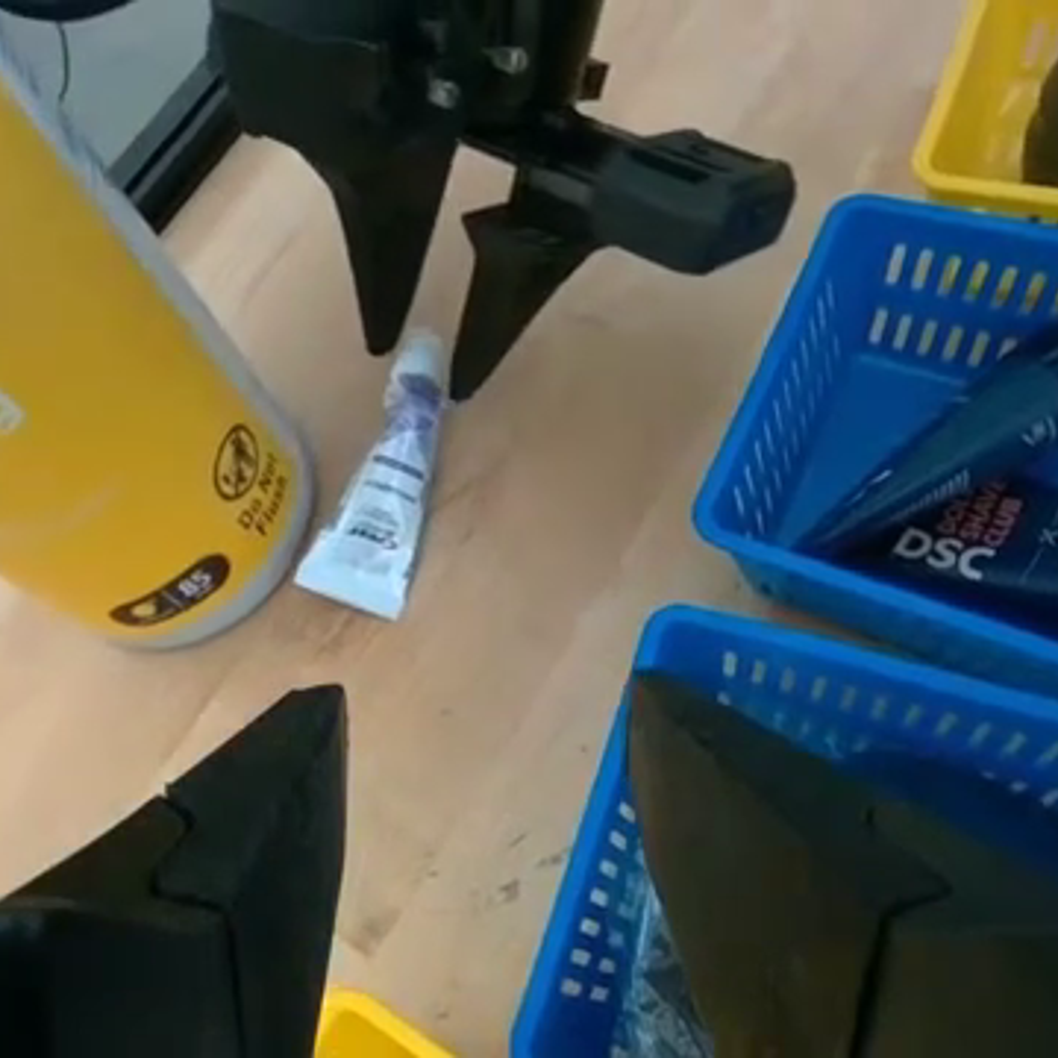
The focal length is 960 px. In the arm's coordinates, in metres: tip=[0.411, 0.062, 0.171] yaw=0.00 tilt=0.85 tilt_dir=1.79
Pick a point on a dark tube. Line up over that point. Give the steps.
Dark tube: pixel (1021, 553)
Spot straight below the gripper: (567, 861)
Gap right in the picture ≈ 0.122 m
Gap up in the picture ≈ 0.077 m
Picture right, in the arm's axes = (cos(yaw), sin(yaw)) = (cos(0.00), sin(0.00)) = (1.000, 0.000)
Picture up, in the arm's axes = (-sin(yaw), cos(yaw)) = (0.000, 1.000)
Move = gap right × picture right + gap up × picture up = 0.122 × (1.000, 0.000) + 0.077 × (0.000, 1.000) = (0.122, 0.077) m
Target = tip + move = (0.411, 0.062) + (0.122, 0.077) = (0.533, 0.139) m
Length of the move = √(0.122² + 0.077²) = 0.144 m
Lined up to begin with (within 0.02 m)? 0.144 ≥ 0.02, so no
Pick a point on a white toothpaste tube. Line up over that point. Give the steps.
White toothpaste tube: pixel (357, 571)
Spot straight below the gripper: (567, 861)
Gap right in the picture ≈ -0.064 m
Gap up in the picture ≈ 0.100 m
Picture right, in the arm's axes = (cos(yaw), sin(yaw)) = (cos(0.00), sin(0.00)) = (1.000, 0.000)
Picture up, in the arm's axes = (-sin(yaw), cos(yaw)) = (0.000, 1.000)
Move = gap right × picture right + gap up × picture up = -0.064 × (1.000, 0.000) + 0.100 × (0.000, 1.000) = (-0.064, 0.100) m
Target = tip + move = (0.411, 0.062) + (-0.064, 0.100) = (0.347, 0.162) m
Length of the move = √((-0.064)² + 0.100²) = 0.119 m
Lined up to begin with (within 0.02 m)? 0.119 ≥ 0.02, so no
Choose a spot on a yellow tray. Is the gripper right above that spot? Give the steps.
Yellow tray: pixel (962, 171)
Spot straight below the gripper: (567, 861)
Gap right in the picture ≈ 0.131 m
Gap up in the picture ≈ 0.190 m
Picture right, in the arm's axes = (cos(yaw), sin(yaw)) = (cos(0.00), sin(0.00)) = (1.000, 0.000)
Picture up, in the arm's axes = (-sin(yaw), cos(yaw)) = (0.000, 1.000)
Move = gap right × picture right + gap up × picture up = 0.131 × (1.000, 0.000) + 0.190 × (0.000, 1.000) = (0.131, 0.190) m
Target = tip + move = (0.411, 0.062) + (0.131, 0.190) = (0.542, 0.252) m
Length of the move = √(0.131² + 0.190²) = 0.231 m
Lined up (within 0.02 m)? 0.231 ≥ 0.02, so no
